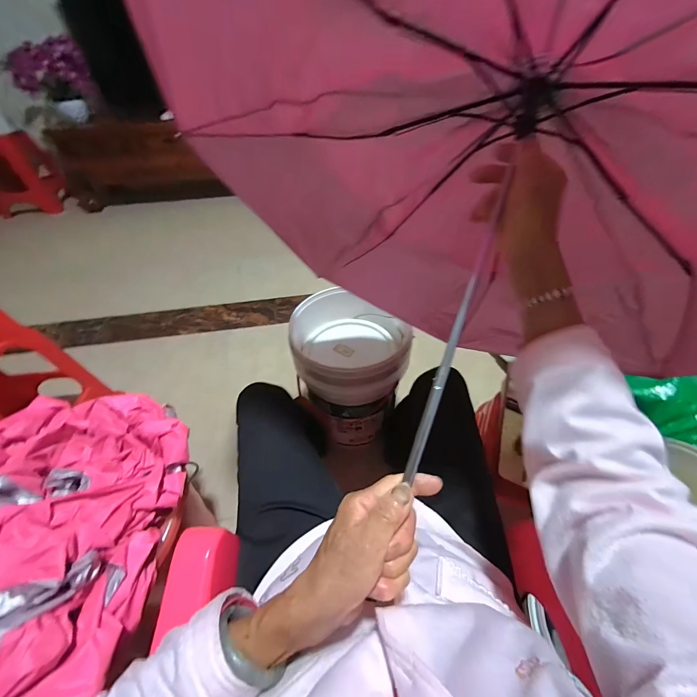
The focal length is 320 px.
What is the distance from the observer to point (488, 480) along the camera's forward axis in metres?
0.527

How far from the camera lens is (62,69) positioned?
5.121ft

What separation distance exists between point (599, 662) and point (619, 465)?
129 millimetres

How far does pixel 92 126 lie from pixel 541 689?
2.603 metres

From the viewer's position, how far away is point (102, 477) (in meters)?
0.592

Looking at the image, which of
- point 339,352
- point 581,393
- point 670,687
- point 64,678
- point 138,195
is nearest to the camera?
point 670,687

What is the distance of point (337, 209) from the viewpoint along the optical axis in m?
0.639

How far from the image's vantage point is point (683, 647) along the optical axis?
164 millimetres

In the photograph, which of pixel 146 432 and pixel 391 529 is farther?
pixel 146 432

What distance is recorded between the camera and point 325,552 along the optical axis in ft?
0.829

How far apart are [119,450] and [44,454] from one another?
0.357ft

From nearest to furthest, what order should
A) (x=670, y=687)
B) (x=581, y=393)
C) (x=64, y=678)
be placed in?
(x=670, y=687), (x=581, y=393), (x=64, y=678)

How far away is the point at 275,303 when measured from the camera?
1470 mm

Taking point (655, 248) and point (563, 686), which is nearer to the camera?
point (563, 686)

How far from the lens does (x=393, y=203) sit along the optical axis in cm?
58.9

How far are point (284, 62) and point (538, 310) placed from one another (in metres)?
0.447

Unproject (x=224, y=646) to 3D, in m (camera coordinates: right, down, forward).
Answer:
(-0.096, 0.232, 0.247)

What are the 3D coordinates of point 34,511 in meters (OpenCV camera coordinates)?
(-0.479, 0.249, 0.484)

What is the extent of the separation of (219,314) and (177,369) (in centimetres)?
36.0

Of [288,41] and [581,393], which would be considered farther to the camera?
[288,41]

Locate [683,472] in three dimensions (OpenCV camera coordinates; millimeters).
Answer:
(779, 289, 738)

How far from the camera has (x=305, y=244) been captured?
691 mm

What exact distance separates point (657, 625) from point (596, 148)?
0.471 metres
